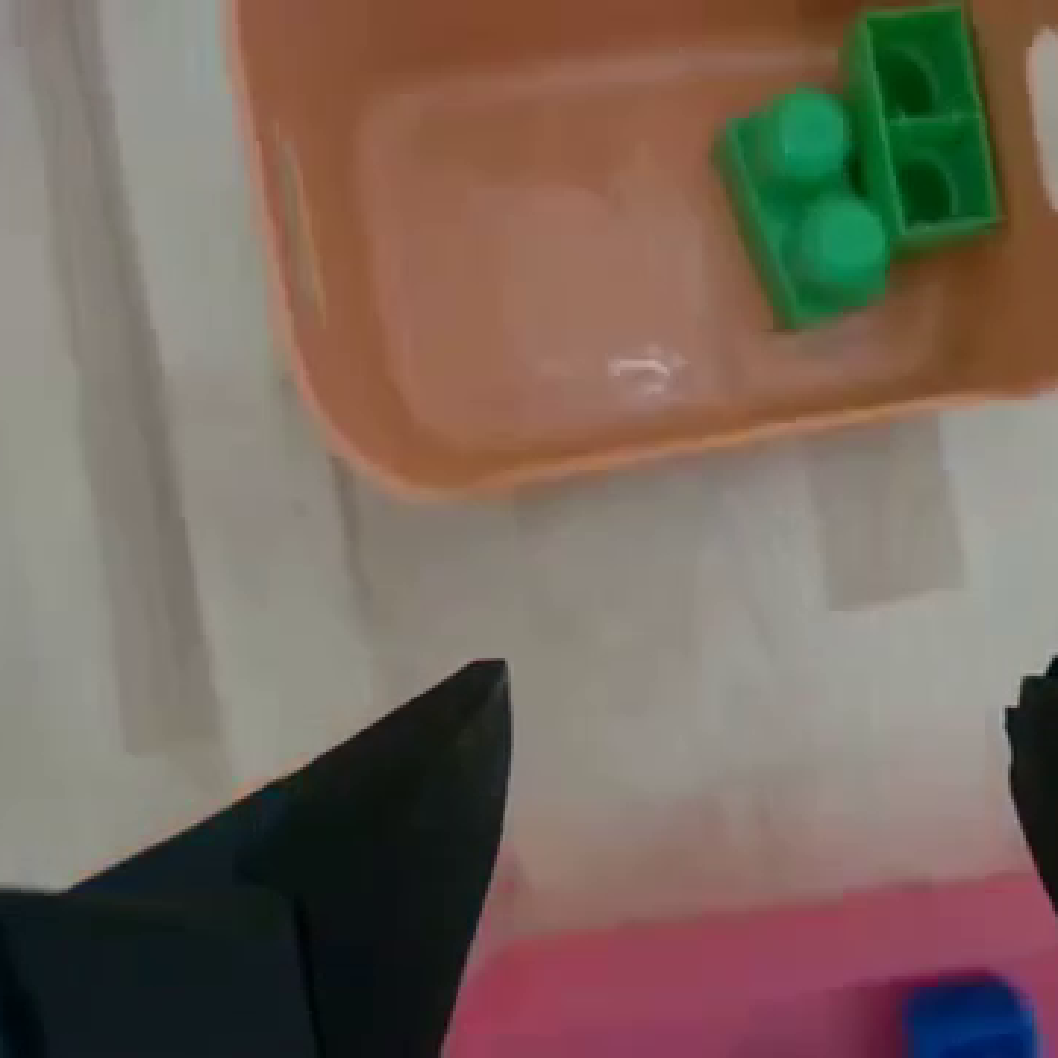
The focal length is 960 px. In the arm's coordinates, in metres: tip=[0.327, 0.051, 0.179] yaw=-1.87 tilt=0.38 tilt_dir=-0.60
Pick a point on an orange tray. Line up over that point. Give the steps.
Orange tray: pixel (527, 324)
Spot straight below the gripper: (622, 593)
Error right in the image ≈ -0.029 m
Error up in the image ≈ 0.080 m
Image right, in the arm's axes = (cos(yaw), sin(yaw)) = (cos(-1.87), sin(-1.87)) = (-0.295, -0.956)
Image up, in the arm's axes = (-sin(yaw), cos(yaw)) = (0.956, -0.295)
Move = error right * image right + error up * image up = -0.029 * (-0.295, -0.956) + 0.080 * (0.956, -0.295) = (0.085, 0.004) m
Target = tip + move = (0.327, 0.051) + (0.085, 0.004) = (0.412, 0.055) m
Length of the move = sqrt(0.085^2 + 0.004^2) = 0.085 m
Lined up to begin with (within 0.02 m)? 0.085 >= 0.02, so no
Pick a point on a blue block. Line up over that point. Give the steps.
Blue block: pixel (965, 1018)
Spot straight below the gripper: (622, 593)
Error right in the image ≈ 0.095 m
Error up in the image ≈ -0.118 m
Image right, in the arm's axes = (cos(yaw), sin(yaw)) = (cos(-1.87), sin(-1.87)) = (-0.295, -0.956)
Image up, in the arm's axes = (-sin(yaw), cos(yaw)) = (0.956, -0.295)
Move = error right * image right + error up * image up = 0.095 * (-0.295, -0.956) + (-0.118) * (0.956, -0.295) = (-0.141, -0.056) m
Target = tip + move = (0.327, 0.051) + (-0.141, -0.056) = (0.186, -0.005) m
Length of the move = sqrt((-0.141)^2 + (-0.056)^2) = 0.152 m
Lined up to begin with (within 0.02 m)? 0.152 >= 0.02, so no
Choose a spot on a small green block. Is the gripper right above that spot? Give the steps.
Small green block: pixel (815, 239)
Spot straight below the gripper: (622, 593)
Error right in the image ≈ 0.049 m
Error up in the image ≈ 0.098 m
Image right, in the arm's axes = (cos(yaw), sin(yaw)) = (cos(-1.87), sin(-1.87)) = (-0.295, -0.956)
Image up, in the arm's axes = (-sin(yaw), cos(yaw)) = (0.956, -0.295)
Move = error right * image right + error up * image up = 0.049 * (-0.295, -0.956) + 0.098 * (0.956, -0.295) = (0.079, -0.076) m
Target = tip + move = (0.327, 0.051) + (0.079, -0.076) = (0.406, -0.025) m
Length of the move = sqrt(0.079^2 + (-0.076)^2) = 0.110 m
Lined up (within 0.02 m)? 0.110 >= 0.02, so no
